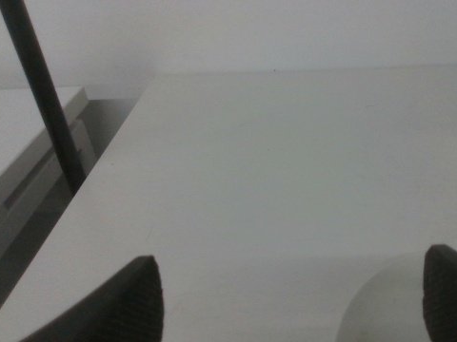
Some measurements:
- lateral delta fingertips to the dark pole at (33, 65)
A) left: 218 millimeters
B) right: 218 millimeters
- A
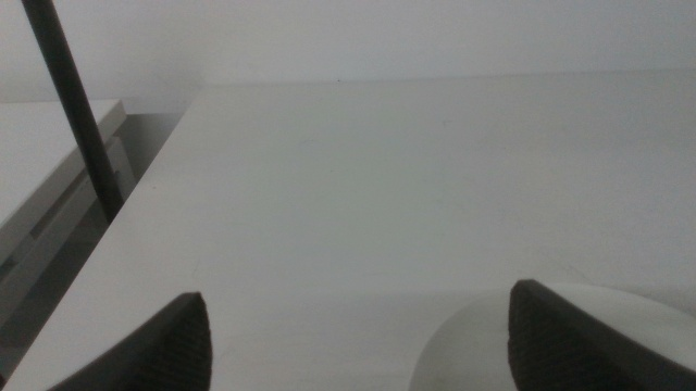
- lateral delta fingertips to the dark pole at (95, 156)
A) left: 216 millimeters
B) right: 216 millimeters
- A
